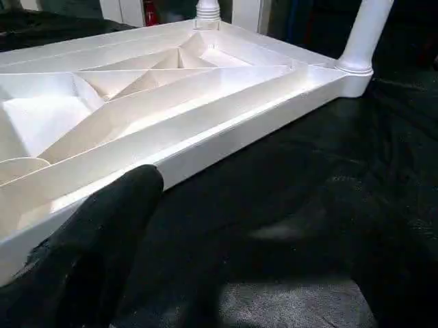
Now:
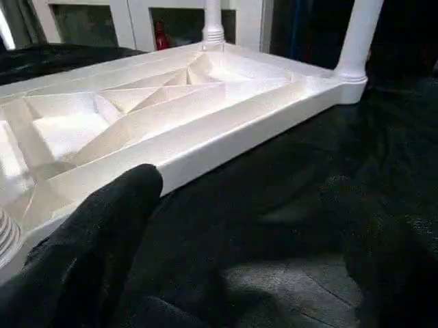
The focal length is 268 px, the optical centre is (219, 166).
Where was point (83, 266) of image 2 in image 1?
on the gripper
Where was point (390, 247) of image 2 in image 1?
on the gripper
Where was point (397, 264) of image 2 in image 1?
on the gripper
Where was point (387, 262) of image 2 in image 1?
on the gripper
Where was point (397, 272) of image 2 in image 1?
on the gripper
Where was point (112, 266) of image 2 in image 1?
on the gripper
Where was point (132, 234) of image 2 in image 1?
on the gripper
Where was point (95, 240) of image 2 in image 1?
on the gripper
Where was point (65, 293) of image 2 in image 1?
on the gripper
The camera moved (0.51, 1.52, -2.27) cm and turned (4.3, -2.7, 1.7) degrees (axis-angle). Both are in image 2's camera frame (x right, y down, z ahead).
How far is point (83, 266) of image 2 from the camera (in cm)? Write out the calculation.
In image 1: it moves with the camera, so can't triangulate
Estimated depth ≈ 6.0 cm
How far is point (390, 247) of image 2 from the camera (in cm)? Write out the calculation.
In image 1: it moves with the camera, so can't triangulate
Estimated depth ≈ 7.1 cm
